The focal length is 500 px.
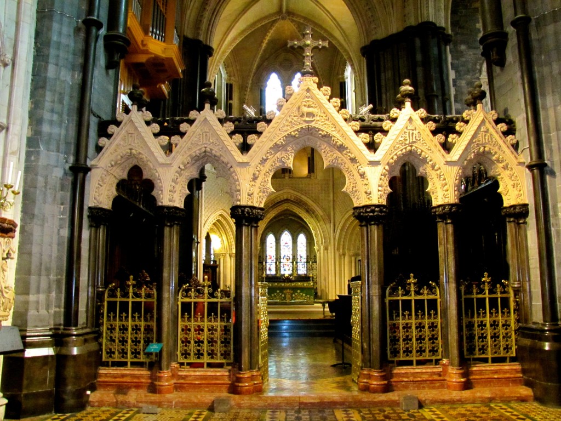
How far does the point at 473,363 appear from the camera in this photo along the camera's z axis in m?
7.07

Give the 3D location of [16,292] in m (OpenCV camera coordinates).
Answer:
(-3.24, 1.00, 6.06)

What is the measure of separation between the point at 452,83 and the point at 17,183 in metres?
11.6

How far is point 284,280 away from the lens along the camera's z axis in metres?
23.2

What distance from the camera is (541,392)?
6.42 metres

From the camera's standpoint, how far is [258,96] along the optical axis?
24516 mm

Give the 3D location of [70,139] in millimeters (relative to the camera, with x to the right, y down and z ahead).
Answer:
(-2848, -962, 6711)

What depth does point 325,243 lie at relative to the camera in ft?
74.8

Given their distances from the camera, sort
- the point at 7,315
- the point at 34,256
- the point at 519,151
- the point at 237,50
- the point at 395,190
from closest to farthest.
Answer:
the point at 7,315 → the point at 34,256 → the point at 519,151 → the point at 395,190 → the point at 237,50

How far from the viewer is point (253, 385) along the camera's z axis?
673cm

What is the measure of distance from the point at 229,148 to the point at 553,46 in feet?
15.9

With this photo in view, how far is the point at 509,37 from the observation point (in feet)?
24.9

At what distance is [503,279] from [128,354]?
18.9ft

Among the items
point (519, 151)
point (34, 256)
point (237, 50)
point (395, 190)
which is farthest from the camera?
point (237, 50)

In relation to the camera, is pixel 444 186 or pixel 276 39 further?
pixel 276 39

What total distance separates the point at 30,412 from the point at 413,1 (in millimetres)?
12164

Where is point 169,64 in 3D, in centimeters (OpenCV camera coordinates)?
(-243, -319, 1086)

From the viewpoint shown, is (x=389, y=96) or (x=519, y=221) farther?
(x=389, y=96)

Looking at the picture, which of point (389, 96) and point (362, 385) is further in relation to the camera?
point (389, 96)

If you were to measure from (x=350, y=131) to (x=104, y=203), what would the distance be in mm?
3741

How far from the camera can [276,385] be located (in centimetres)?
720

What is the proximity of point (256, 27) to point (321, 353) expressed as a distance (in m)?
14.5

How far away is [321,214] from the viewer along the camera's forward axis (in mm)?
23078
